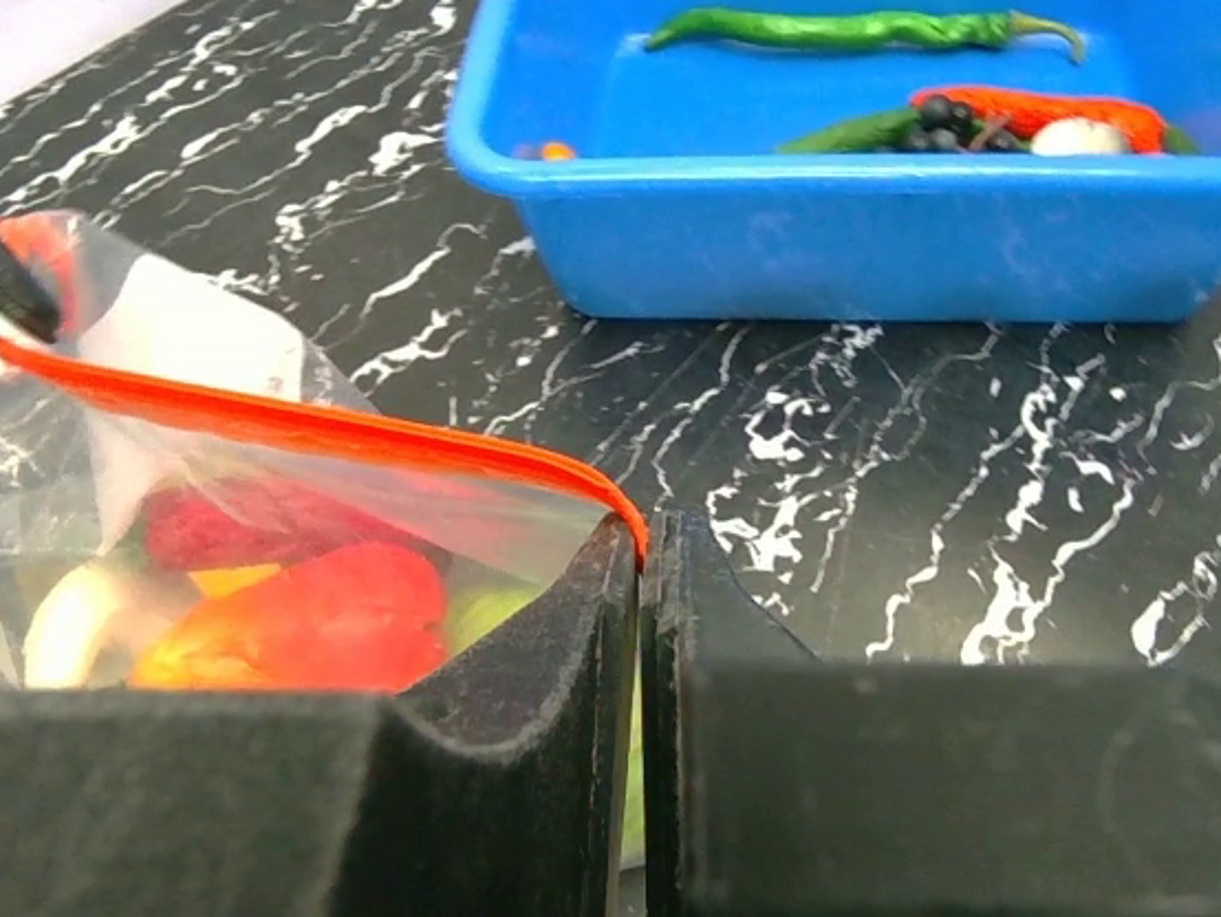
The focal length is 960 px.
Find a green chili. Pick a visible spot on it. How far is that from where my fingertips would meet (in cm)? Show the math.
Where the fingertips would meet: pixel (646, 530), depth ≈ 14.9 cm
Green chili: pixel (871, 29), depth ≈ 60.2 cm
Ahead = object depth - fingertip depth = 60.2 - 14.9 = 45.3 cm
Right of the fingertips ≈ 11.7 cm
Down from the fingertips ≈ -26.4 cm
Total distance = √(ahead² + right² + down²) = √(45.3² + 11.7² + (-26.4)²) = 53.7 cm
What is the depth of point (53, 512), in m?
0.193
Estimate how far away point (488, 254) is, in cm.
53.7
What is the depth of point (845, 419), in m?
0.463
